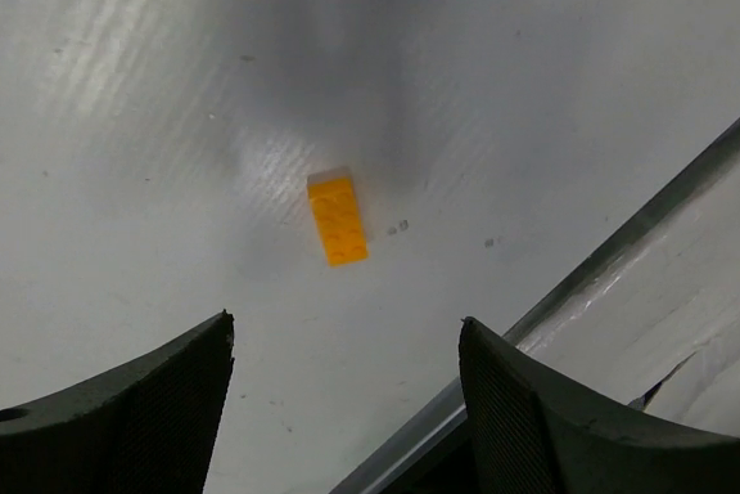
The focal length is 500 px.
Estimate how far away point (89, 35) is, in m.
0.146
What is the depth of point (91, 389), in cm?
8.9
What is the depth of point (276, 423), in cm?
26.6
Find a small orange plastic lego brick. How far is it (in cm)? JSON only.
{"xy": [333, 202], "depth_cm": 18.3}
